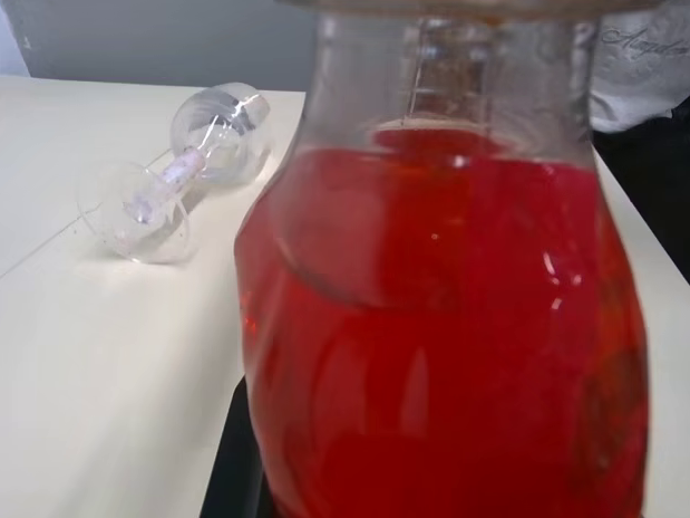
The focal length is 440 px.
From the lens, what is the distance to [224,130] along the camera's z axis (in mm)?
307

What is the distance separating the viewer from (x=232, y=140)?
31.1cm

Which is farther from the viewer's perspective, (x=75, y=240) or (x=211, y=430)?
(x=75, y=240)

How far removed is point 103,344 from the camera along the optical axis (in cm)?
21.3

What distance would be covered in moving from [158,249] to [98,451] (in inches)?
4.78

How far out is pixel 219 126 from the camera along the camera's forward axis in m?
0.30

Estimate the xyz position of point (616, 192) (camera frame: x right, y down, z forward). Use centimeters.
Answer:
(17.9, -4.4, 28.5)

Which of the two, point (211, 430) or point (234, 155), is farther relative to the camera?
point (234, 155)

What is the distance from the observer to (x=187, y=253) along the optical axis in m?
0.27

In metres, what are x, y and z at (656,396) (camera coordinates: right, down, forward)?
(0.131, 0.058, 0.182)

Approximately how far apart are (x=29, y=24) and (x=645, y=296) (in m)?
0.78

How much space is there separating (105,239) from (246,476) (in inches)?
8.99

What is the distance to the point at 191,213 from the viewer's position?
309 mm

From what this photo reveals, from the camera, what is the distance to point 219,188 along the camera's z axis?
336 mm

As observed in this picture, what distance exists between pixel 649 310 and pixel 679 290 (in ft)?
0.11

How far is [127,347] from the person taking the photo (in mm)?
211

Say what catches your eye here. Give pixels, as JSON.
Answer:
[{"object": "wine glass", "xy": [177, 182]}, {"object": "red-orange drink", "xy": [433, 344]}]

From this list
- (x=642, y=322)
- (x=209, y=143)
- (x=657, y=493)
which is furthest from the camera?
(x=209, y=143)
